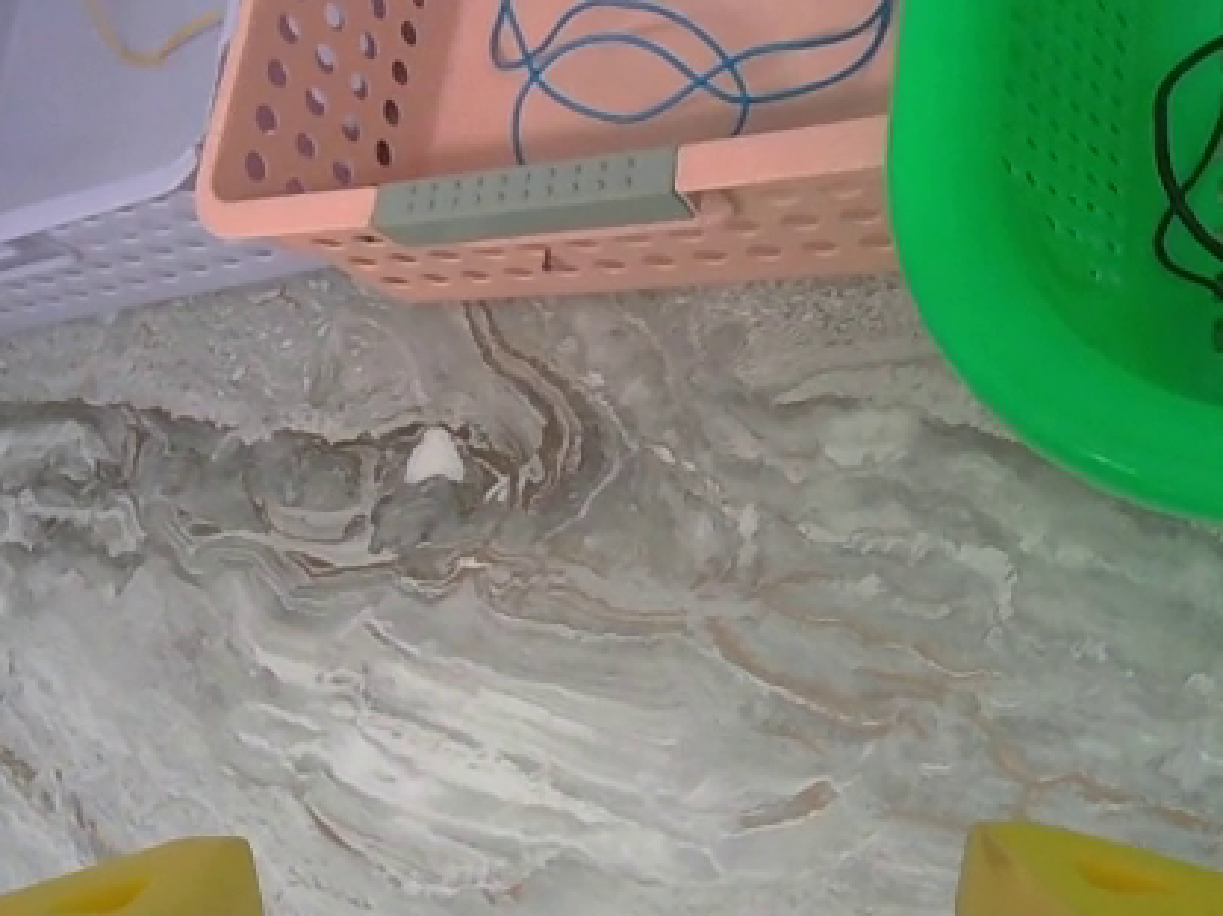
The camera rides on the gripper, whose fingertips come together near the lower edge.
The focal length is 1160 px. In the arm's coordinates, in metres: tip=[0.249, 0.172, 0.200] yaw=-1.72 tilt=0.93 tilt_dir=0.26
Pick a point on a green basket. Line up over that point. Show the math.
Green basket: pixel (976, 213)
Where the gripper would land: (1020, 892)
Error right in the image ≈ 0.026 m, after correcting for the viewing angle (in raw pixels, the point is left of the landing spot)
Error up in the image ≈ 0.105 m
Image right, in the arm's axes = (cos(yaw), sin(yaw)) = (cos(-1.72), sin(-1.72)) = (-0.149, -0.989)
Image up, in the arm's axes = (-sin(yaw), cos(yaw)) = (0.989, -0.149)
Move = error right × image right + error up × image up = 0.026 × (-0.149, -0.989) + 0.105 × (0.989, -0.149) = (0.100, -0.041) m
Target = tip + move = (0.249, 0.172) + (0.100, -0.041) = (0.349, 0.131) m
Distance to move = √(0.100² + (-0.041)²) = 0.108 m
Lined up before moving (within 0.02 m)? 0.108 ≥ 0.02, so no
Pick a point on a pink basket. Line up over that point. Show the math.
Pink basket: pixel (534, 198)
Where the gripper would land: (1020, 892)
Error right in the image ≈ -0.067 m
Error up in the image ≈ 0.146 m
Image right, in the arm's axes = (cos(yaw), sin(yaw)) = (cos(-1.72), sin(-1.72)) = (-0.149, -0.989)
Image up, in the arm's axes = (-sin(yaw), cos(yaw)) = (0.989, -0.149)
Move = error right × image right + error up × image up = -0.067 × (-0.149, -0.989) + 0.146 × (0.989, -0.149) = (0.154, 0.045) m
Target = tip + move = (0.249, 0.172) + (0.154, 0.045) = (0.403, 0.217) m
Distance to move = √(0.154² + 0.045²) = 0.160 m
Lined up before moving (within 0.02 m)? 0.160 ≥ 0.02, so no
